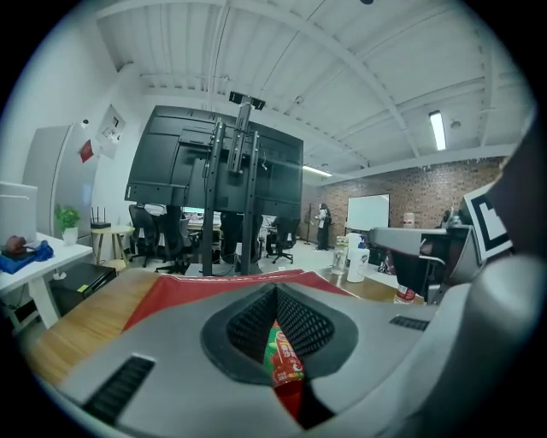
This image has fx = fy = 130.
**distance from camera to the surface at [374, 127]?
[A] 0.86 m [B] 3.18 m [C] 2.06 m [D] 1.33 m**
[C]

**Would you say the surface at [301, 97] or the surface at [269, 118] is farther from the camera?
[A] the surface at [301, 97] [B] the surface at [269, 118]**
[B]

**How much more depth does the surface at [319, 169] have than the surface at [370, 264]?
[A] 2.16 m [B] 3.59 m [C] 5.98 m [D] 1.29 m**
[D]

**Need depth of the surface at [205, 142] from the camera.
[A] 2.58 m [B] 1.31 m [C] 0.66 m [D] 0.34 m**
[C]

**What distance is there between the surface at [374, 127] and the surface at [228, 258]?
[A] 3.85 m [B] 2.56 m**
[A]

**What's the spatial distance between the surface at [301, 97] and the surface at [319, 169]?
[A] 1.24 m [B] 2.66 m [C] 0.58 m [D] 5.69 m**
[B]

